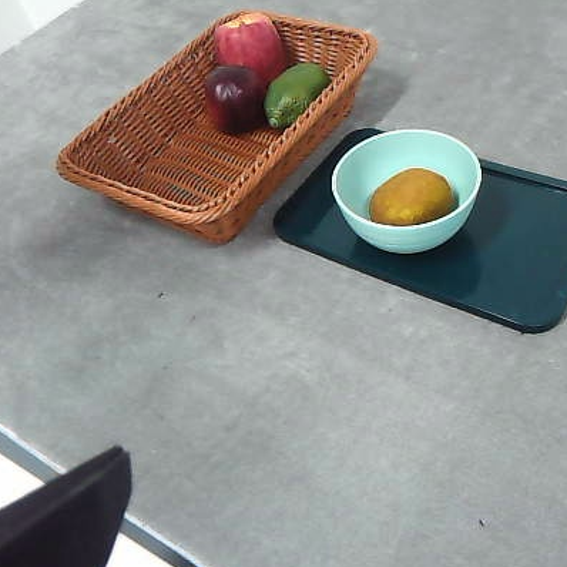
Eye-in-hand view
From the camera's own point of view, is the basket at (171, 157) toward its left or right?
left
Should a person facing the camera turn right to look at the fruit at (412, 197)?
no
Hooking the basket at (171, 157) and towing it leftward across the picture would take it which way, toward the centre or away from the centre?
away from the centre
